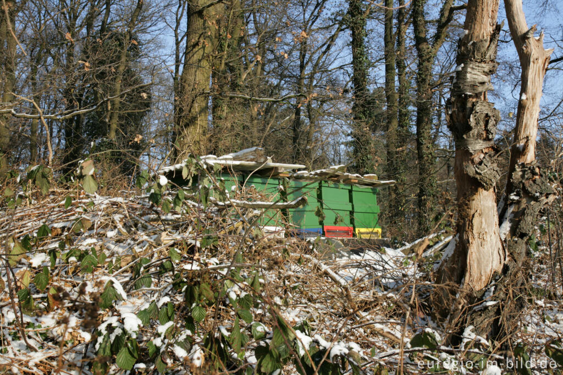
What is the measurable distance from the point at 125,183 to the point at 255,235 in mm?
2923

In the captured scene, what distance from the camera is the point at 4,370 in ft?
8.46

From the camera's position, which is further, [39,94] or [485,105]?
[39,94]

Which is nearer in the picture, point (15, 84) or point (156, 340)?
point (156, 340)

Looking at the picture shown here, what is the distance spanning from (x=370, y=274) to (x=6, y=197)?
14.1ft

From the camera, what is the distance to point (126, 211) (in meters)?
4.15

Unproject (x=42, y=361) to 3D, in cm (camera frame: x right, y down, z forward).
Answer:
(-183, 133, 291)

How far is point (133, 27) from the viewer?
12953 mm

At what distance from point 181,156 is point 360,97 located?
7.49 m

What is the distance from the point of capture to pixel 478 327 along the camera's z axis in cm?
380

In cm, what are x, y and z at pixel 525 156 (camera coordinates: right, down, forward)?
(281, -35, 437)

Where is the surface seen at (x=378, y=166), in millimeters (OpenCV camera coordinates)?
(4308, -915, 16875)

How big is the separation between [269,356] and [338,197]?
25.7 ft

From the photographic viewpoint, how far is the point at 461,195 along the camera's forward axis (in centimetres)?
442

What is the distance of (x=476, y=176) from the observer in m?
4.25

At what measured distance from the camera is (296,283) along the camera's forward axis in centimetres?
406

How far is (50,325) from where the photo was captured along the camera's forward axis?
3.35 meters

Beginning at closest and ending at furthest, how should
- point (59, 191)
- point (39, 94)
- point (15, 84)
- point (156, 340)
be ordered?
point (156, 340)
point (59, 191)
point (39, 94)
point (15, 84)

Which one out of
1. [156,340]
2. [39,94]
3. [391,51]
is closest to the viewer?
[156,340]

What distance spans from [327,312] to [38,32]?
1076cm

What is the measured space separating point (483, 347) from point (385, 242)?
5195 millimetres

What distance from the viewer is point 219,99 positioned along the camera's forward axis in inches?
432

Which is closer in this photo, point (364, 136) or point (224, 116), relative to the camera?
point (224, 116)
